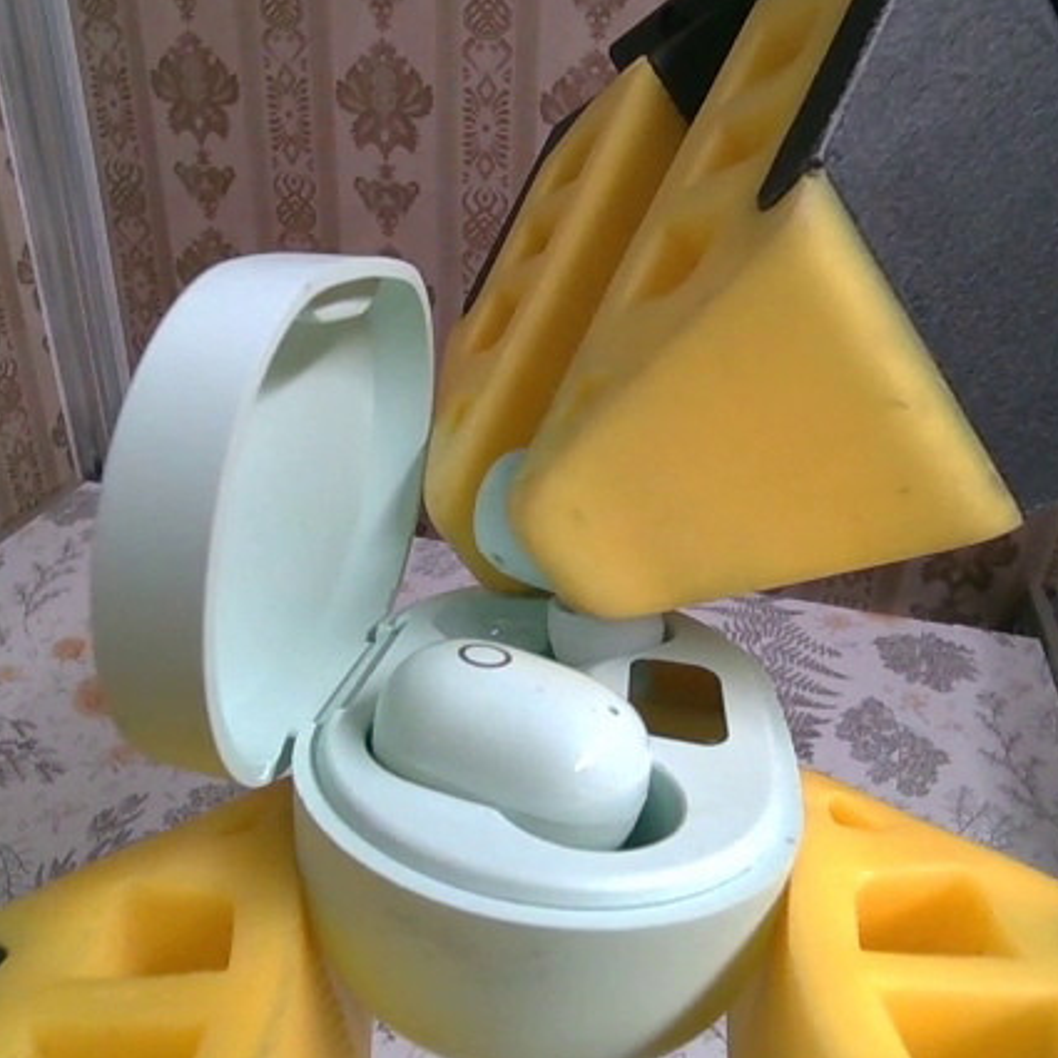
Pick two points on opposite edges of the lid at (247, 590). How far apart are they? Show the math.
Actual size ~ 4.4 cm
Endpoints: (224, 773), (291, 255)
Apparent size = sqrt((291 - 224)**2 + (773 - 255)**2) = 522 px
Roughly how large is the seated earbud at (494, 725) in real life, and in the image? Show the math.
Actual size ~ 2.1 cm
Endpoints: (389, 681), (645, 790)
Apparent size = sqrt((645 - 389)**2 + (790 - 681)**2) = 278 px
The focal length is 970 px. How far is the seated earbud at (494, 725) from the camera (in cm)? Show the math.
Depth = focal length * actual size / apparent size = 970 * 2.1 / 278 = 7.3 cm
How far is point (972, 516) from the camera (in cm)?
7.9
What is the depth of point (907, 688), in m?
0.574
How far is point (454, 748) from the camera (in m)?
0.072
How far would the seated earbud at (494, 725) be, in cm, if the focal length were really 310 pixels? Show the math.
Depth = focal length * actual size / apparent size = 310 * 2.1 / 278 = 2.3 cm
